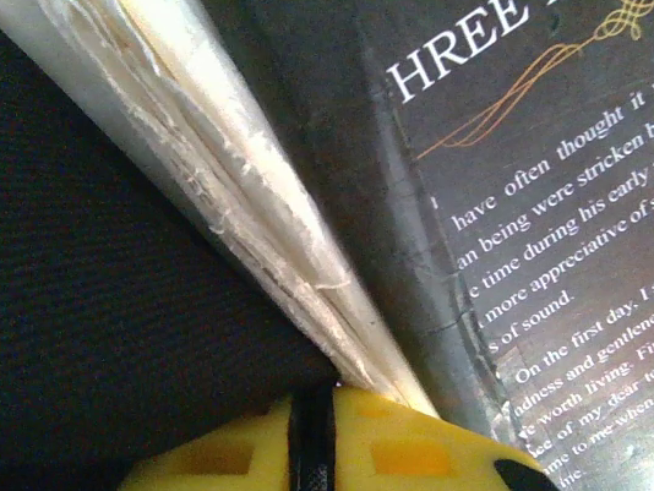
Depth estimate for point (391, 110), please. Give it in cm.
8.5 centimeters
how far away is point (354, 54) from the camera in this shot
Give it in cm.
8.0 centimeters
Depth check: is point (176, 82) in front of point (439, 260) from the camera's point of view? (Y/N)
Y
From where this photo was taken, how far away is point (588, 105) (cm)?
9.1 centimeters
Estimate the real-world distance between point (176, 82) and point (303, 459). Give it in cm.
6.2 centimeters
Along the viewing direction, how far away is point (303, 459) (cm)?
7.9 centimeters
